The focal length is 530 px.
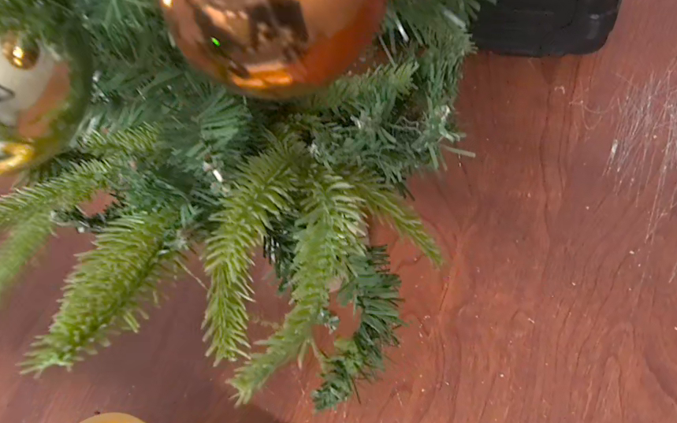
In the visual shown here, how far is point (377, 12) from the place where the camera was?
105 mm

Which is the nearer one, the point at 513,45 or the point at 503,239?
the point at 503,239

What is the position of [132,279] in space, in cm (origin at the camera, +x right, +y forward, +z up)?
(-6.6, 17.3, -2.0)

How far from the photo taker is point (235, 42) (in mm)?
101

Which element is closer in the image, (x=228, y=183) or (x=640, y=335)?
(x=228, y=183)

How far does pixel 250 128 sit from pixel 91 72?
57 millimetres

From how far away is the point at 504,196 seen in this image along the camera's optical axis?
1.358 ft

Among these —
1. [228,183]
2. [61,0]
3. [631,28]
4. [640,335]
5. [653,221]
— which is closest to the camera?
[61,0]

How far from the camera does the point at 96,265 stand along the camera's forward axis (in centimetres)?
17.5

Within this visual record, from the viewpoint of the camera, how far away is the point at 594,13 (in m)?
0.394

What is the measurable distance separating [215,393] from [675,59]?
445mm

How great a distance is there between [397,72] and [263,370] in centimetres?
12.0

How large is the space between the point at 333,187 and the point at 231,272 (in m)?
0.049

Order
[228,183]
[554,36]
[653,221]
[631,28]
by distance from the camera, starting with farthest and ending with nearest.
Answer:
[631,28]
[554,36]
[653,221]
[228,183]

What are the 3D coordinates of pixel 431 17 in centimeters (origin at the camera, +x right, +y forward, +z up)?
(3.4, 19.2, 6.5)

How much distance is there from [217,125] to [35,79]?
58mm

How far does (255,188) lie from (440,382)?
0.793ft

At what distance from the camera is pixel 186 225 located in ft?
0.614

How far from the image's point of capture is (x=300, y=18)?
9.8cm

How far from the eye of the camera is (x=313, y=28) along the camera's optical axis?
9.9cm

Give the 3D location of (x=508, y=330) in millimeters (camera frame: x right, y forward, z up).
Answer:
(121, 374, -79)

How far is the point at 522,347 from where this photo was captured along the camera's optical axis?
36.7 centimetres

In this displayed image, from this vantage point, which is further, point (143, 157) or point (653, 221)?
point (653, 221)
